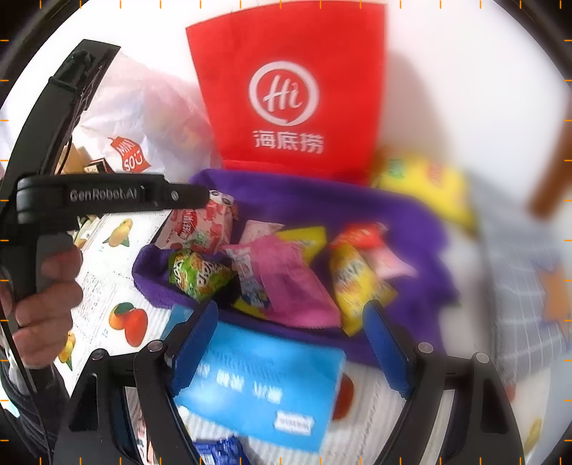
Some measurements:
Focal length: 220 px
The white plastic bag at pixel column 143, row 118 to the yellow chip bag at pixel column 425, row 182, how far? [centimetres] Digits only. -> 42.6
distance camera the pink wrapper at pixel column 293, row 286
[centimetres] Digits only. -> 18.4
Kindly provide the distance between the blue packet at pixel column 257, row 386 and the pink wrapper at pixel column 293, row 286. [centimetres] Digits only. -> 8.8
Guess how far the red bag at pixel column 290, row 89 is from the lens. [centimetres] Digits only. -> 20.5
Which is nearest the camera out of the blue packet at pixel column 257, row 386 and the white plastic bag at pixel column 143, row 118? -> blue packet
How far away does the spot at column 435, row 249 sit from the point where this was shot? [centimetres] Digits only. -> 22.1
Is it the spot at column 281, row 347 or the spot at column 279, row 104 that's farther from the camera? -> spot at column 279, row 104
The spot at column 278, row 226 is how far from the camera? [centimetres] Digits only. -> 27.2
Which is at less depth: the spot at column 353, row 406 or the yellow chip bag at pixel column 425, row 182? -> spot at column 353, row 406
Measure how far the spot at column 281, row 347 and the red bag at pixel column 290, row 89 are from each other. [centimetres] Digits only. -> 25.4
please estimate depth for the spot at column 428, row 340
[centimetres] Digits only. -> 16.0
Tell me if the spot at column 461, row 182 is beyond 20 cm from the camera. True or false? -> True
